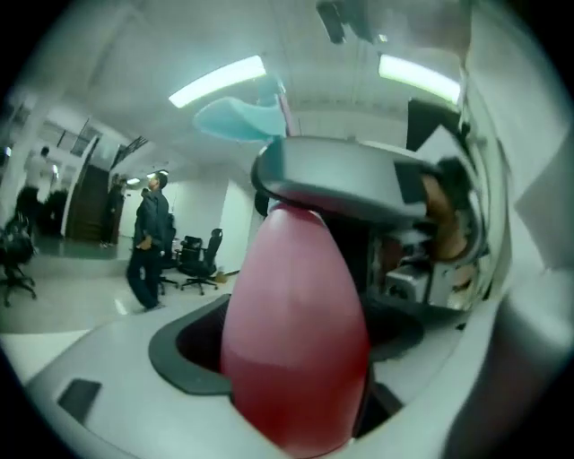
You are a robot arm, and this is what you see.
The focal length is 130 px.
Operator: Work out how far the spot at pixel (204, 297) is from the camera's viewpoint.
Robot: ~67.3 inches
